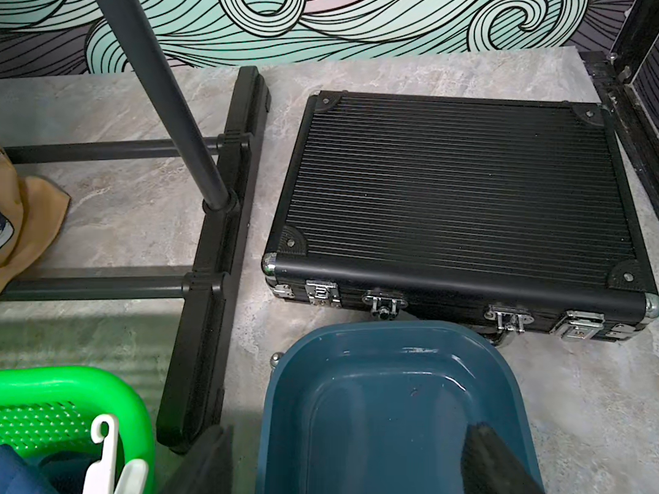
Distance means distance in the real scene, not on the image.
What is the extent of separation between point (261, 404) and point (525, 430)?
19.4 centimetres

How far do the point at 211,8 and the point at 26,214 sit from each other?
0.317 m

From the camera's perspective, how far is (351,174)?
36.8 centimetres

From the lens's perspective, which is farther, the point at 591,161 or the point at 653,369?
the point at 591,161

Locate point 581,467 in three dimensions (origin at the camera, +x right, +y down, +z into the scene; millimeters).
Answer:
(179, 144, 301)

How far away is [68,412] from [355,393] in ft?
0.646

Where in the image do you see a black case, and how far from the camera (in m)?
(459, 203), 0.342 m

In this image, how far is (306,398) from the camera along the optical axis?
32.4 cm

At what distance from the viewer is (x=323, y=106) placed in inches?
16.08

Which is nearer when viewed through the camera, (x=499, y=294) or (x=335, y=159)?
(x=499, y=294)

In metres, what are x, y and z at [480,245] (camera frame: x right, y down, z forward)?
(0.119, -0.002, 0.322)

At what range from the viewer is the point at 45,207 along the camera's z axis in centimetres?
45.5

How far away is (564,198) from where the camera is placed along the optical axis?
336 mm

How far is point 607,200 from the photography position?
0.332 m

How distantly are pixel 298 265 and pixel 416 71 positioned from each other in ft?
1.030

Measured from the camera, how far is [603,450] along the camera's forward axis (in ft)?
1.002

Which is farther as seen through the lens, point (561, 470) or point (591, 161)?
point (591, 161)

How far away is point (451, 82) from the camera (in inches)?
19.28
